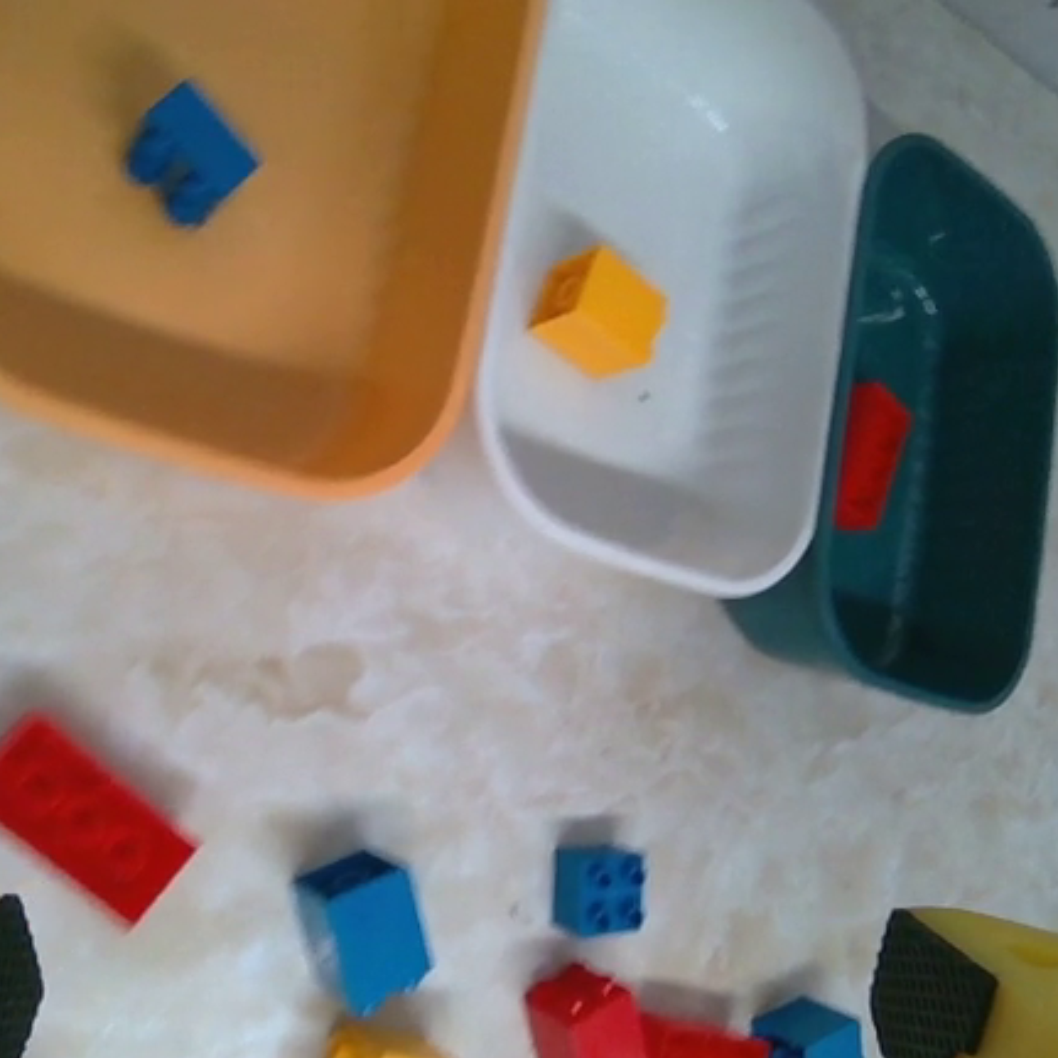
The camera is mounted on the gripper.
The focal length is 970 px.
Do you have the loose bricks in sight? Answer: Yes
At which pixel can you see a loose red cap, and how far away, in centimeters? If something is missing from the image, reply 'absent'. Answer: absent
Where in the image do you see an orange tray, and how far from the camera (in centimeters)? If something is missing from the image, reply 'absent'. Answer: (x=1, y=148), 28.8cm
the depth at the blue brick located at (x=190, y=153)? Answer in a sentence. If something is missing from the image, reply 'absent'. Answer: The camera is separated from the blue brick located at (x=190, y=153) by 28.6cm.
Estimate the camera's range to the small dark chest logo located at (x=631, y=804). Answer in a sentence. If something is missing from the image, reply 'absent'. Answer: absent
